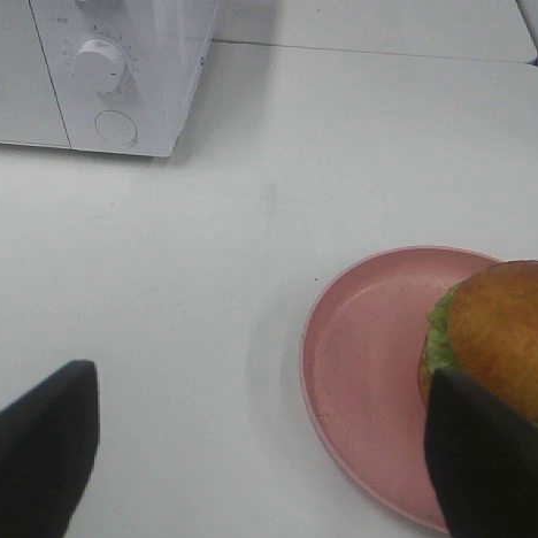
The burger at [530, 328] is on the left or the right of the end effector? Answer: Right, no doubt.
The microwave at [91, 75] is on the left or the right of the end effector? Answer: Left, no doubt.
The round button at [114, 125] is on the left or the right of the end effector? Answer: Left, no doubt.
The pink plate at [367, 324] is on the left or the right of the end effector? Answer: Right, no doubt.
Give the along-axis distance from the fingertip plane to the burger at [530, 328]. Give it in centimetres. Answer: Close to 16.5cm.
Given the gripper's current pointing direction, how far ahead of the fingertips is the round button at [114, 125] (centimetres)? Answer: It's 39.2cm.
